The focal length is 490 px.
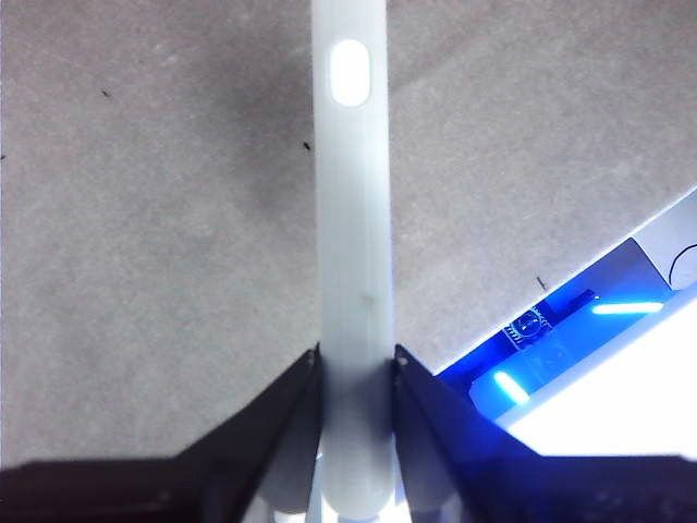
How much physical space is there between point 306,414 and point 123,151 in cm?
24.3

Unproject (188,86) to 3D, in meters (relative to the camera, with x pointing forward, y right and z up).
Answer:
(0.291, -0.098, 0.103)

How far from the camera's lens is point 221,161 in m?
0.29

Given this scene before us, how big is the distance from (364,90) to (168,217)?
0.688ft

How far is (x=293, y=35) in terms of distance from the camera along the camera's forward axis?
29.0 cm

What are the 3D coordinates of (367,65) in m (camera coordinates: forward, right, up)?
(0.113, 0.002, 0.045)

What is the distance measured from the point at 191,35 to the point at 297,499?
27.6 centimetres

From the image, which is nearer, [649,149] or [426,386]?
[426,386]

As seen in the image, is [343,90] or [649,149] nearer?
[343,90]

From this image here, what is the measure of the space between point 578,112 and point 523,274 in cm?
9.8

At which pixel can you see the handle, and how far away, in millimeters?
[351, 218], 113 millimeters

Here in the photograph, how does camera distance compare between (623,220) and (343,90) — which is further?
(623,220)

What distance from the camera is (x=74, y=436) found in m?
0.29

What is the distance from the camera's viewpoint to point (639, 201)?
28.6cm

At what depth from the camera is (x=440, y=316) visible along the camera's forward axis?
286 mm

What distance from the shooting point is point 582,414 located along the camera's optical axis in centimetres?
28.9

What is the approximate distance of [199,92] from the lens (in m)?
0.29

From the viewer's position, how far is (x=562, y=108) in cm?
28.7
